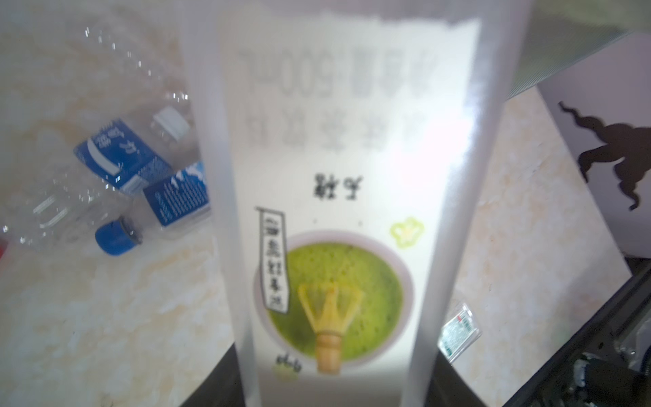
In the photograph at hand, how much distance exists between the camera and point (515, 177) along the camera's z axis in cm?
42.3

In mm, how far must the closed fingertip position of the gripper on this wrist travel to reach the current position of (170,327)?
237

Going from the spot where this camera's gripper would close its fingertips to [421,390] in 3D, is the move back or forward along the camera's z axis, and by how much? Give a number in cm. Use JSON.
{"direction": "back", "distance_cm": 3.4}

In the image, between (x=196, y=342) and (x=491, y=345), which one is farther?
(x=491, y=345)

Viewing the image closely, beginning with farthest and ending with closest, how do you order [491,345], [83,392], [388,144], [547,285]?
[547,285], [491,345], [83,392], [388,144]

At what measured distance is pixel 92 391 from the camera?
0.215 metres

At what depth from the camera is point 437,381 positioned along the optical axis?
60 millimetres

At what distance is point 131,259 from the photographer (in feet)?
0.799

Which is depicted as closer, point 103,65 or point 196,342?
point 196,342

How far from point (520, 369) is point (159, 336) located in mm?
488

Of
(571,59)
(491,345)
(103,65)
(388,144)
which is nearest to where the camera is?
(388,144)

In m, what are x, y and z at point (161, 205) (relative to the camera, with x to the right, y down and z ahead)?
(-0.158, 0.010, 0.213)

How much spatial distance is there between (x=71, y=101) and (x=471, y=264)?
1.852ft

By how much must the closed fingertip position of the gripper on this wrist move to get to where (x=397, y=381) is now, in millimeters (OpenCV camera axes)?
(16, -11, -42)

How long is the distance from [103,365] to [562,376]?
598 millimetres

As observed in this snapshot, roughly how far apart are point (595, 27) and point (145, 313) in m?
0.511

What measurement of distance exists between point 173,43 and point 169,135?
5.84 inches

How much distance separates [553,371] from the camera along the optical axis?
13.86 inches

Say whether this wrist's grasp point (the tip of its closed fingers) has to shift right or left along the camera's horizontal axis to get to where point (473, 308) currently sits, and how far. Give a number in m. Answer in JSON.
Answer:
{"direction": "right", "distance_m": 0.219}

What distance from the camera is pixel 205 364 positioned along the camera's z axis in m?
0.241

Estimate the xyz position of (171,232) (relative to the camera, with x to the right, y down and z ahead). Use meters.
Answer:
(-0.181, 0.042, 0.259)

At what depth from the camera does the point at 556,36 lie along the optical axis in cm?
22.8

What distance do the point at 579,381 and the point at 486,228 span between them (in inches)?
9.59

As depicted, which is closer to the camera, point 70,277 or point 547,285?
point 70,277

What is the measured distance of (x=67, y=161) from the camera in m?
0.247

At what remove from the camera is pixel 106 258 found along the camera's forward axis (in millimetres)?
238

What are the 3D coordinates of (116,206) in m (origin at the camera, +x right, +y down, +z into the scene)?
(-0.236, 0.013, 0.250)
